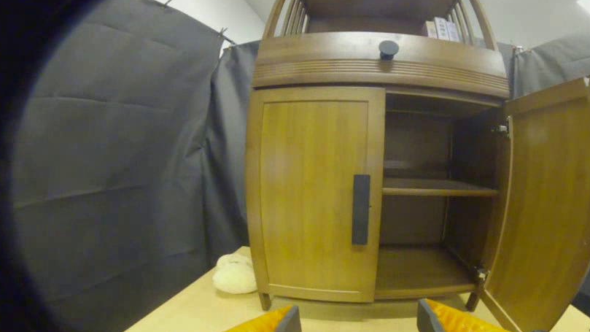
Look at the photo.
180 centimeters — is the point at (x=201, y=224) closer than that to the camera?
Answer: Yes
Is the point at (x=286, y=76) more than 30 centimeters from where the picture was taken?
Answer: Yes
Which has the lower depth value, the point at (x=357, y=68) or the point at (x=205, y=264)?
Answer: The point at (x=357, y=68)
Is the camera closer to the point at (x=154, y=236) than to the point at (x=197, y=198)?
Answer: Yes
